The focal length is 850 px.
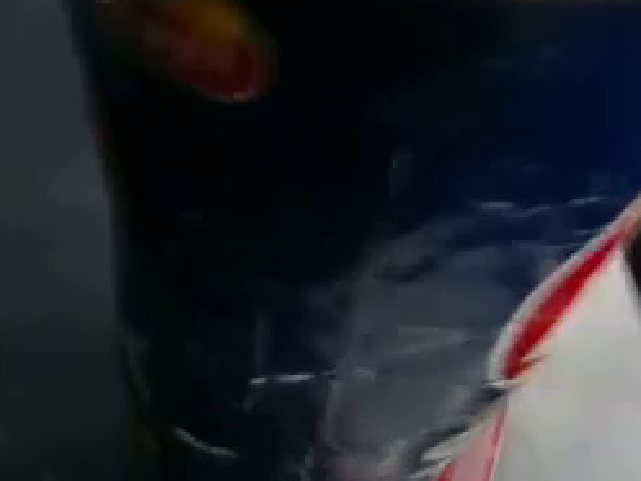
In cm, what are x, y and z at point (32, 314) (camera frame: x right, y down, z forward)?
(-8.6, 2.2, 24.7)

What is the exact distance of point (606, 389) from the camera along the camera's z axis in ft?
0.95

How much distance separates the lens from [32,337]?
24.3 centimetres

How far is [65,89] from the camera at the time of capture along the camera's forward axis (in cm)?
29.9

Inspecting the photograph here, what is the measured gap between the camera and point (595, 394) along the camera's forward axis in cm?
28.9

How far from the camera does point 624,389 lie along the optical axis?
0.29 m

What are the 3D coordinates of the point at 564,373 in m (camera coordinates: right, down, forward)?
(0.079, 0.044, 0.292)

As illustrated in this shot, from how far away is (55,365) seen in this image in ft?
0.79

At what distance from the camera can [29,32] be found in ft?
1.03

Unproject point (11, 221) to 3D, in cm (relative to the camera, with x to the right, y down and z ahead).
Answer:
(-10.0, -0.6, 26.4)

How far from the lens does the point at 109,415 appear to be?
9.20 inches

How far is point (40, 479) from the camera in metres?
0.22
